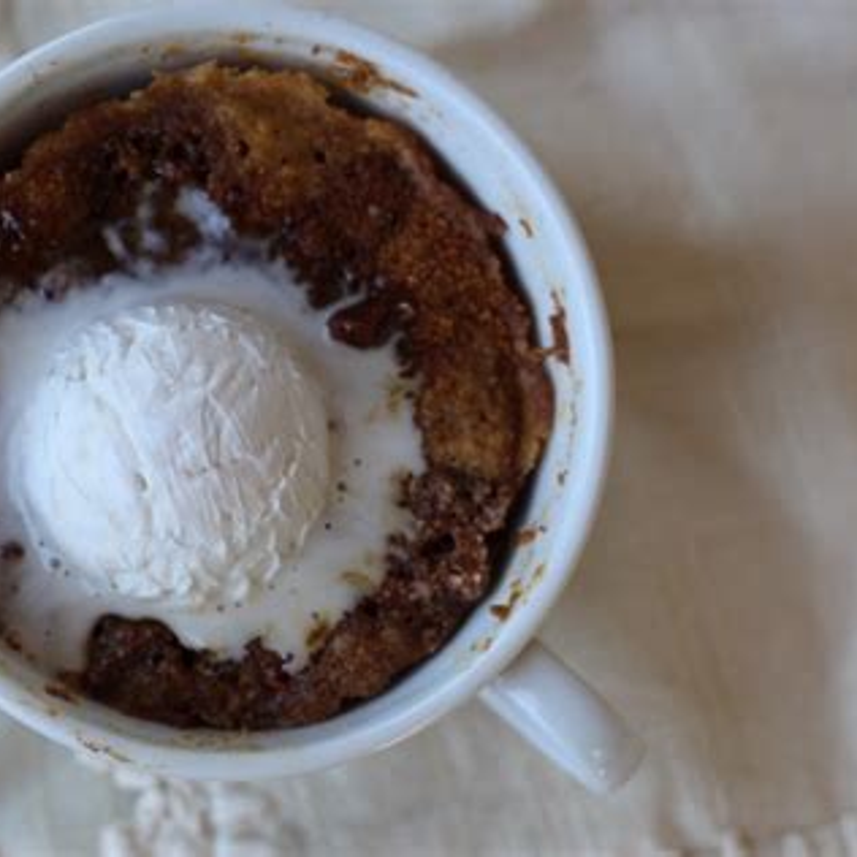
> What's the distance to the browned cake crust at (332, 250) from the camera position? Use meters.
0.293 meters
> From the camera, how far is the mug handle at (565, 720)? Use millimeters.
280 millimeters
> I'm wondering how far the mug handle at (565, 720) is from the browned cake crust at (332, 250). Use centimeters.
6.5 centimeters
